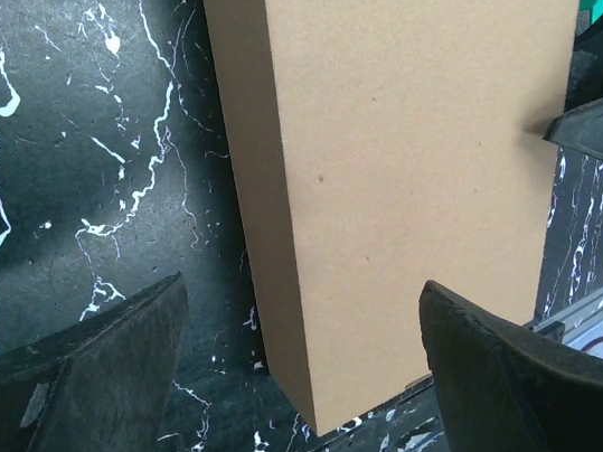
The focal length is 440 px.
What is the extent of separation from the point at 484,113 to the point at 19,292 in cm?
23.3

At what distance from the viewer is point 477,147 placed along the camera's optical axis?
225mm

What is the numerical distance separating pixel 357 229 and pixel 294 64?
7.8 centimetres

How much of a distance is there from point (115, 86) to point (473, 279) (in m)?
0.21

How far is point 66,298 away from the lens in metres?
0.20

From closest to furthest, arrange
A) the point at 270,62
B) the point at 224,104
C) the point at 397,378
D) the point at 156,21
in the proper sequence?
the point at 270,62
the point at 156,21
the point at 224,104
the point at 397,378

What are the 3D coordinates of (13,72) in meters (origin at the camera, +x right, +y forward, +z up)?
(-0.109, 0.167, 0.059)

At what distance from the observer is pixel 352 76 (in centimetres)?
17.6

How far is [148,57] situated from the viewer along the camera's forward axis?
0.636ft

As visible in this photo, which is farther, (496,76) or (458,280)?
(458,280)

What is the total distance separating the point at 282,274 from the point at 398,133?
0.08 metres

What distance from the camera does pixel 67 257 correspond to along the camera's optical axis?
195 millimetres

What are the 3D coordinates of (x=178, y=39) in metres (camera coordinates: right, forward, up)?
(-0.056, 0.199, 0.084)

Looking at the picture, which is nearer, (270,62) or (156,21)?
(270,62)

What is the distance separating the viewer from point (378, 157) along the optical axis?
0.639 ft

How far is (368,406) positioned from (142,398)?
0.17 m

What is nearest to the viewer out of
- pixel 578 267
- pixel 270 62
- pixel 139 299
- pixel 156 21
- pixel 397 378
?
pixel 139 299

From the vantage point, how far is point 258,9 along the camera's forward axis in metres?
0.15

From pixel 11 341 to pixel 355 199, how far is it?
0.535 ft

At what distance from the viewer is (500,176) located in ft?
0.79

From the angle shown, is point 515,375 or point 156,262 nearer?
point 515,375

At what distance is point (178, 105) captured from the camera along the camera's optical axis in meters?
0.21

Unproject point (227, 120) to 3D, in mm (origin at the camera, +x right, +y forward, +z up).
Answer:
(-36, 214, 51)
